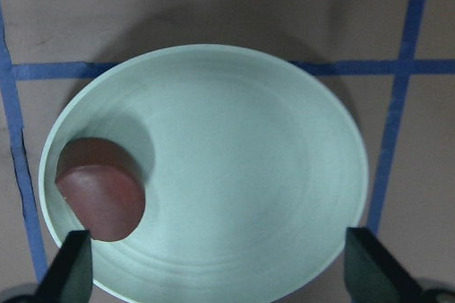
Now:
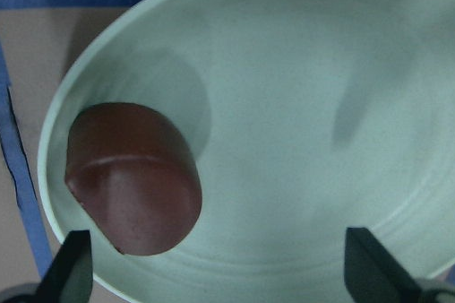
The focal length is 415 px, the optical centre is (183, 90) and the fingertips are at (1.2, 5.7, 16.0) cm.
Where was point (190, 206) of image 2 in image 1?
[137, 202]
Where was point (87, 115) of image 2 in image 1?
[71, 144]
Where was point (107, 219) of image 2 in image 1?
[81, 209]
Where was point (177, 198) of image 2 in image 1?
[128, 195]
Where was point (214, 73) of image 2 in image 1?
[154, 118]
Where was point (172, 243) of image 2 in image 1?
[127, 231]
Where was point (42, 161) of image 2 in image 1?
[42, 173]
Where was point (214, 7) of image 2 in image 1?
[149, 77]
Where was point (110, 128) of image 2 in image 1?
[85, 151]
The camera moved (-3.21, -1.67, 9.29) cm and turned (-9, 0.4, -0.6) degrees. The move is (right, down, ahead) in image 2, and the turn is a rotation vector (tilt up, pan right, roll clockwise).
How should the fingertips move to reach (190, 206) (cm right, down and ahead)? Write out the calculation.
Same point in image 1: (137, 202)
Lens distortion: small
Without the rotation = (137, 202) rotated by (9, -0.4, 0.6) degrees = (135, 134)
Disparity in y = 134 - 206 = -72 px
Pixels from centre = 134 - 90 = 44 px
Depth = (focal length * move down - pixels from centre * move ahead) / disparity = (415 * (-1.67) - 44 * 9.29) / (-72) = (-693.05 - 408.76) / (-72) = -1101.81 / (-72) = 15.3 cm
Right of the camera = (x - centre x) * depth / focal length = (190 - 183) * 15.3 / 415 = 0.3 cm
Down from the camera = (y - centre y) * depth / focal length = (206 - 90) * 15.3 / 415 = 4.3 cm
Offset = (right, down, depth) - fingertips = (0.3, 4.3, 15.3) - (1.2, 5.7, 16.0) = (-0.9, -1.4, -0.7) cm
Is that point where the fingertips would close? maybe
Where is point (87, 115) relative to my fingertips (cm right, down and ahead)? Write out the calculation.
Same point in image 1: (71, 144)
Lens distortion: small
Without the rotation = (71, 144) rotated by (9, -0.4, 0.6) degrees = (69, 77)
Disparity in y = 77 - 115 = -38 px
Pixels from centre = 77 - 90 = -13 px
Depth = (focal length * move down - pixels from centre * move ahead) / disparity = (415 * (-1.67) - (-13) * 9.29) / (-38) = (-693.05 - (-120.77)) / (-38) = -572.28 / (-38) = 15.1 cm
Right of the camera = (x - centre x) * depth / focal length = (87 - 183) * 15.1 / 415 = -3.5 cm
Down from the camera = (y - centre y) * depth / focal length = (115 - 90) * 15.1 / 415 = 0.9 cm
Offset = (right, down, depth) - fingertips = (-3.5, 0.9, 15.1) - (1.2, 5.7, 16.0) = (-4.7, -4.8, -0.9) cm
Is that point where the fingertips would close? no
